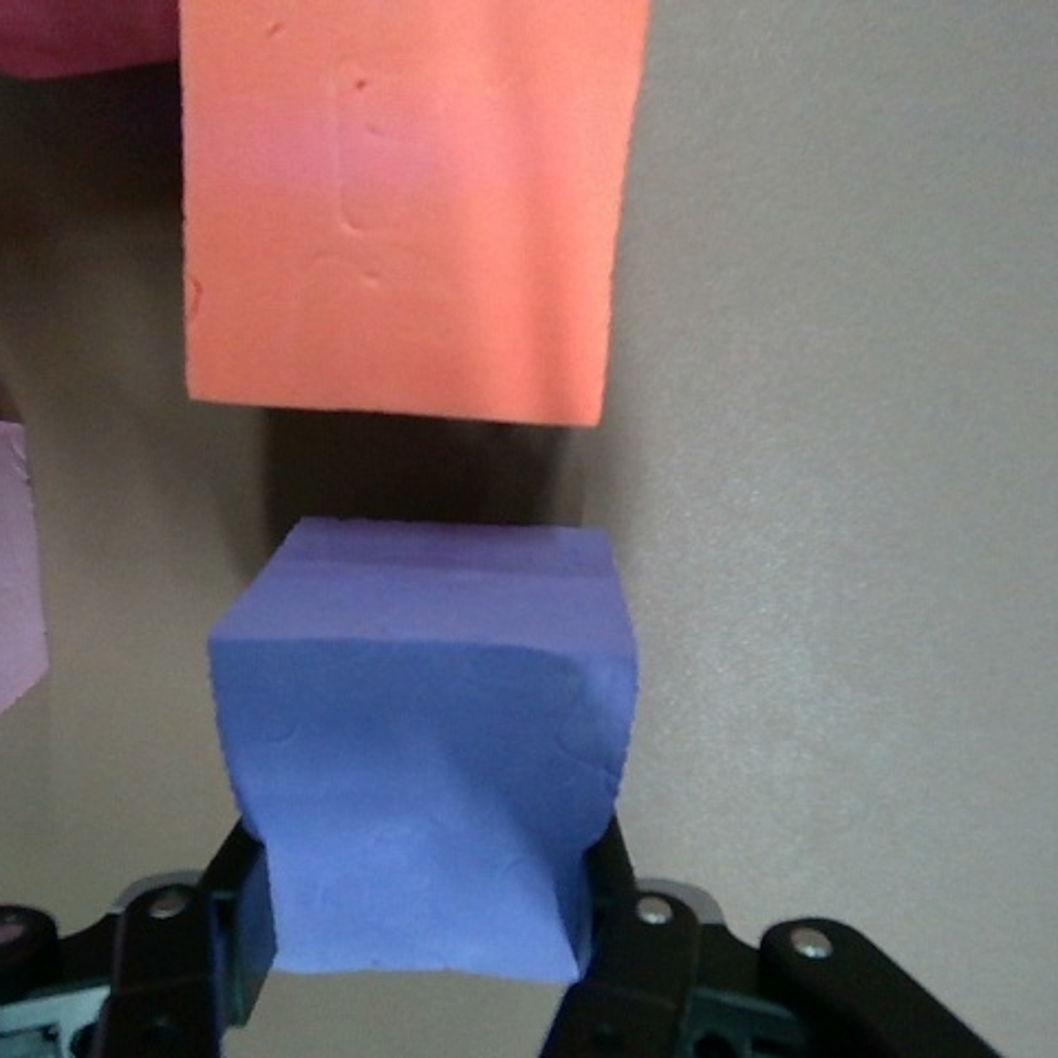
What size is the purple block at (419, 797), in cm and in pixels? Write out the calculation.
Real size ≈ 7.8 cm
Endpoints: (414, 969), (427, 526)
Size in the image = sqrt((427 - 414)^2 + (969 - 526)^2) = 443 px
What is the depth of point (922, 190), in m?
0.163
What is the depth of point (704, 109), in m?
0.161
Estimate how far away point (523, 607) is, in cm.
13.3
